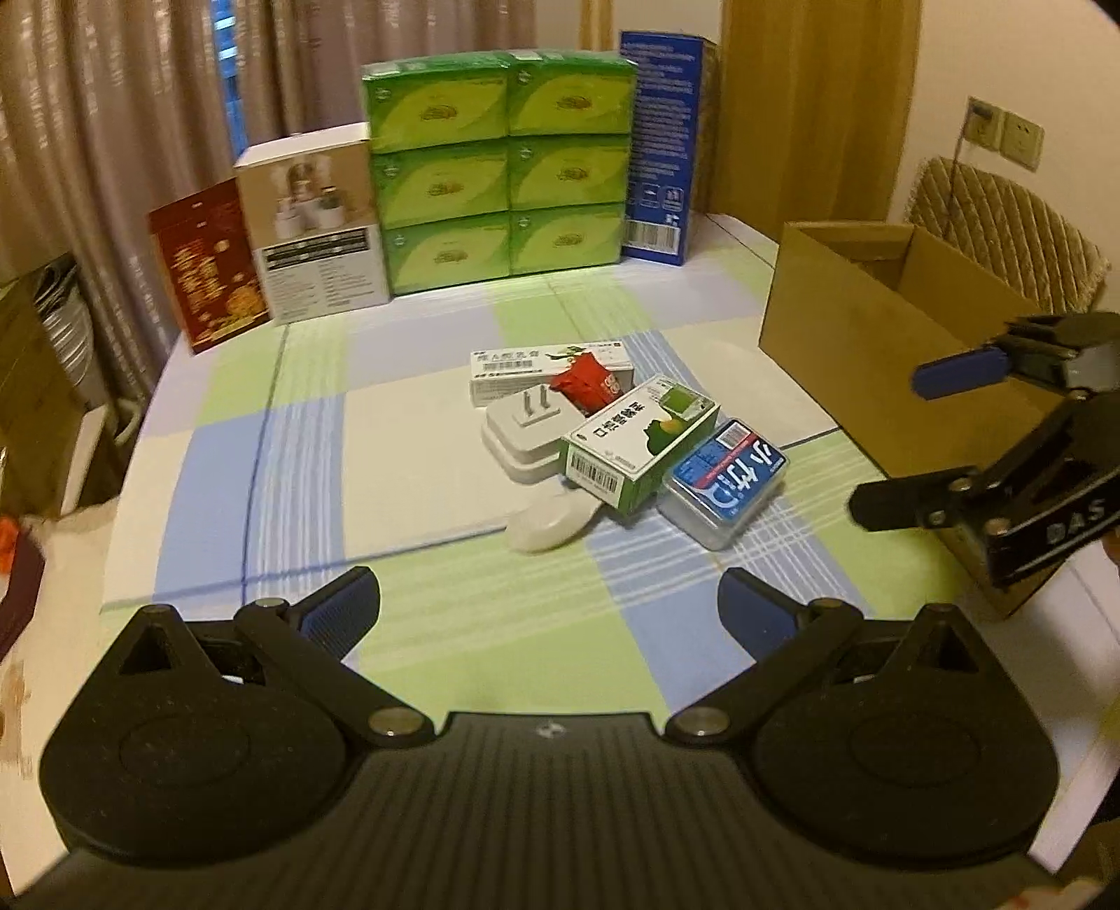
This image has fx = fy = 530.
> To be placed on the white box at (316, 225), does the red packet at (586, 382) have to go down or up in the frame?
up
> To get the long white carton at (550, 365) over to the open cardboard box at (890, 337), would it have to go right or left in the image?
right
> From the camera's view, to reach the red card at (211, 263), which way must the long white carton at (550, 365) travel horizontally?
left
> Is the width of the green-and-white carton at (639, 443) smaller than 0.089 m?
Yes
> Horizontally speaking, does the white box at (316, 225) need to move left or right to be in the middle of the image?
right
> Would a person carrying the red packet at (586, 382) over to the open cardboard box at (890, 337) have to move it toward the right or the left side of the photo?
right
